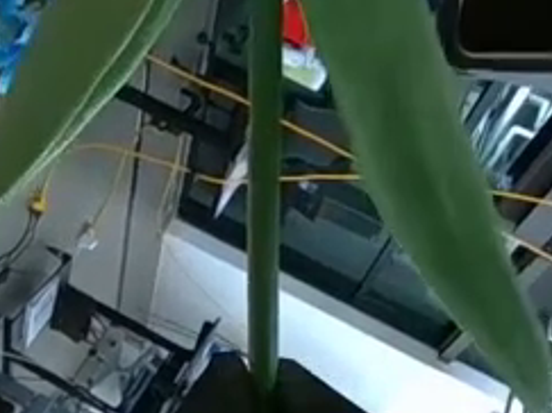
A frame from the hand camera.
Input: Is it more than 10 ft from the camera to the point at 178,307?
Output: Yes.
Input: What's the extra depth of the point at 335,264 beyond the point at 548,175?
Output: ~4.6 ft.
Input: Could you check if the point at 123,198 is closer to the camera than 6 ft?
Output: No.
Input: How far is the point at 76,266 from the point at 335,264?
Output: ~7.0 ft.
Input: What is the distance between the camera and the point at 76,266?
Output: ~14.0 ft.
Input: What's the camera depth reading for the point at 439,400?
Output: ~16.0 ft.
